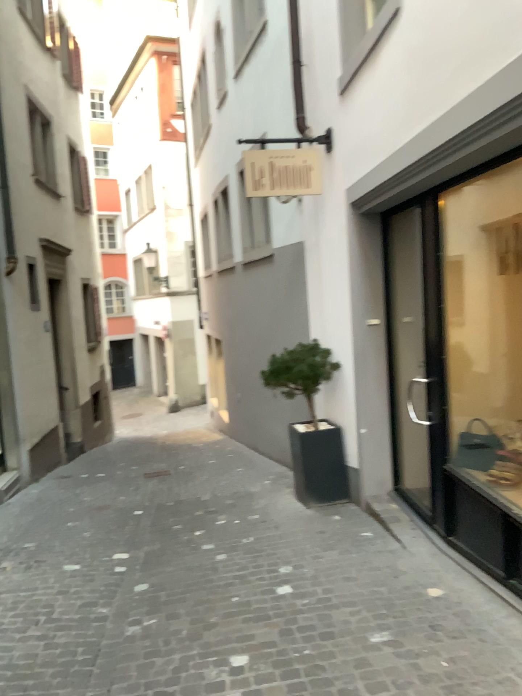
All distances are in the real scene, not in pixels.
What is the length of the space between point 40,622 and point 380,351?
3.11m

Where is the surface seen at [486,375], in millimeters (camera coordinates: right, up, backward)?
(1445, -222, -3717)

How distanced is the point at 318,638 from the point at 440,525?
1.66 meters

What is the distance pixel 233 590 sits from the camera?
3.39 m

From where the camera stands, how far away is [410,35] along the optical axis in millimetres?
3564

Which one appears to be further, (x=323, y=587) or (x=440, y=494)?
(x=440, y=494)

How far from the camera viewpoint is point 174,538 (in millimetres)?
4457

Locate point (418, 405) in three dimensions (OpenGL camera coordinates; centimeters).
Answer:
(128, -52, -469)

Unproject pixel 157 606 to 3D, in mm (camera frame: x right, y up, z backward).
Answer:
(-572, -1488, -3264)

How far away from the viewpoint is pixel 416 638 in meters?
2.63

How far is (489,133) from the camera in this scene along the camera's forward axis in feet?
9.31

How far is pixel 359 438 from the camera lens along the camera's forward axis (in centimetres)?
488

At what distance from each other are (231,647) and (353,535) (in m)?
1.64

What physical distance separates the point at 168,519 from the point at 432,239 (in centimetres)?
314

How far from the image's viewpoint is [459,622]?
2738 mm

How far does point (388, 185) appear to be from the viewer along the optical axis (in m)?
4.17

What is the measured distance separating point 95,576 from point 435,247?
302 centimetres

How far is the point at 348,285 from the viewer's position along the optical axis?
4793 mm

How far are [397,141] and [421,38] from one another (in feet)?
2.06
